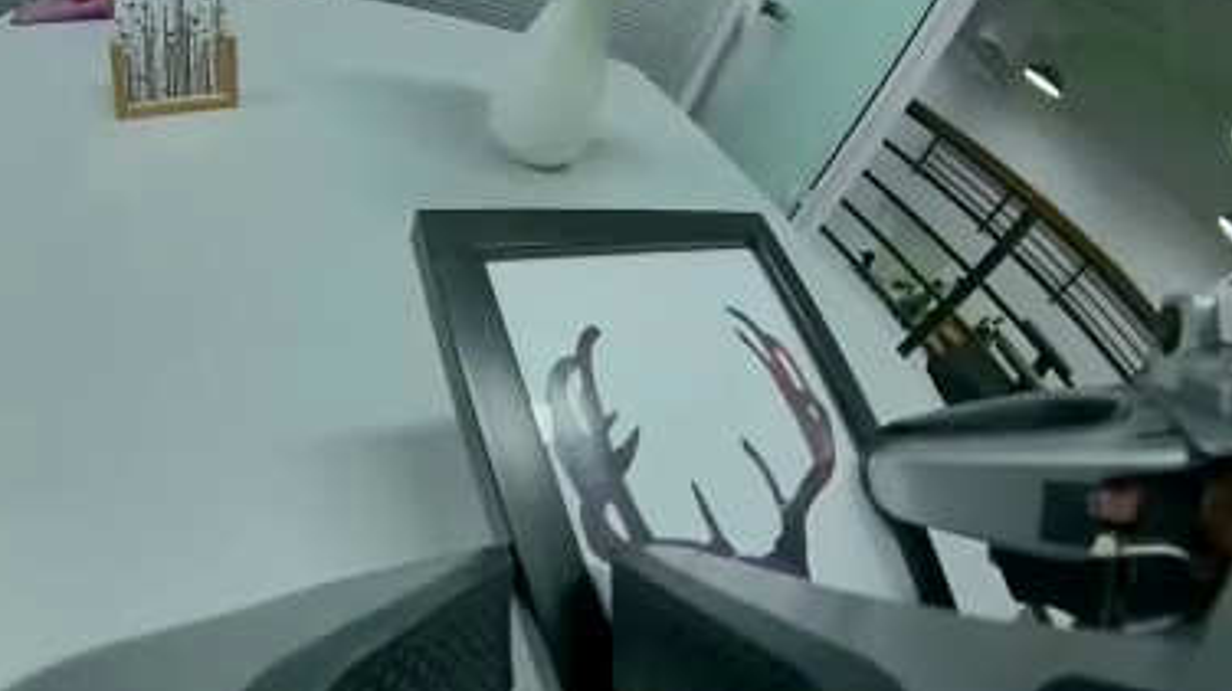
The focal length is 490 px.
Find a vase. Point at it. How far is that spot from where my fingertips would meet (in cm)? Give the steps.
Where the fingertips would meet: at (589, 519), depth ≈ 11.0 cm
Vase: at (561, 63), depth ≈ 39.0 cm
Forward = object depth - fingertip depth = 39.0 - 11.0 = 28.0 cm
Right of the fingertips ≈ -0.3 cm
Down from the fingertips ≈ -24.5 cm
Straight-line distance = √(forward² + right² + down²) = √(28.0² + (-0.3)² + (-24.5)²) = 37.2 cm
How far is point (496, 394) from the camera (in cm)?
12.3
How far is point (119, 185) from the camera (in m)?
0.251
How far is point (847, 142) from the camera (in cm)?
173.4
